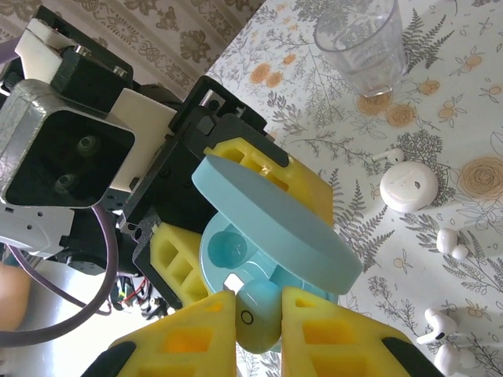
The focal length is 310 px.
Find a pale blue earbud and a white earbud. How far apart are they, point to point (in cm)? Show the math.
Pale blue earbud: pixel (259, 298), depth: about 8.5 cm
White earbud: pixel (444, 326), depth: about 23.1 cm
Difference in the image plane: about 16.2 cm
Depth difference = 23.1 - 8.5 = 14.6 cm
Distance = sqrt(difference in the image plane^2 + depth difference^2) = sqrt(16.2^2 + 14.6^2) = 21.8 cm
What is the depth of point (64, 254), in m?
0.376
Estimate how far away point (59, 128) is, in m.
0.102
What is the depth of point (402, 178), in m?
0.283
